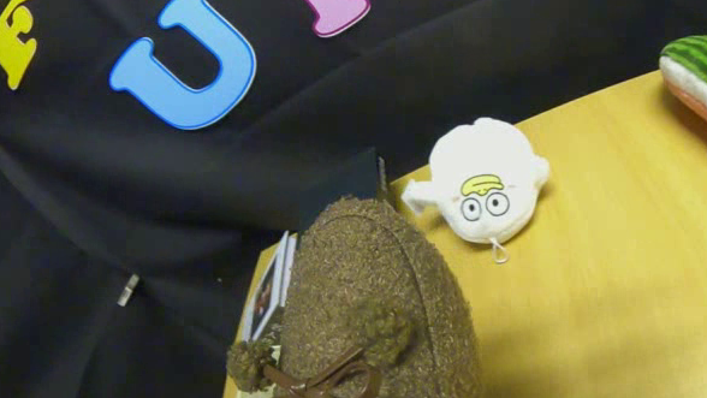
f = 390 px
Q: which one closer to camera, the desk @ (706, 310) or the white plush toy @ (482, 182)?
A: Between the desk @ (706, 310) and the white plush toy @ (482, 182), the lens is nearest to the desk.
Q: which one closer to camera, the spot at pixel (588, 19) or the spot at pixel (225, 137)?
A: Between the spot at pixel (588, 19) and the spot at pixel (225, 137), the lens is nearest to the spot at pixel (588, 19).
Q: which one closer to camera, the spot at pixel (592, 219) or the spot at pixel (233, 54)?
A: Between the spot at pixel (592, 219) and the spot at pixel (233, 54), the lens is nearest to the spot at pixel (592, 219).
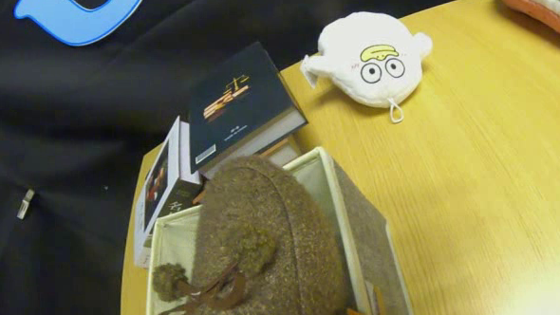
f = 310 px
Q: which one closer to camera, the spot at pixel (122, 190) or the spot at pixel (514, 0)?
A: Between the spot at pixel (122, 190) and the spot at pixel (514, 0), the lens is nearest to the spot at pixel (514, 0).
Q: which one closer to camera, the white plush toy @ (370, 60) or the spot at pixel (464, 247)?
A: Between the white plush toy @ (370, 60) and the spot at pixel (464, 247), the lens is nearest to the spot at pixel (464, 247).
Q: which one closer to camera, the spot at pixel (469, 11) or the spot at pixel (439, 126)?
A: Between the spot at pixel (469, 11) and the spot at pixel (439, 126), the lens is nearest to the spot at pixel (439, 126).
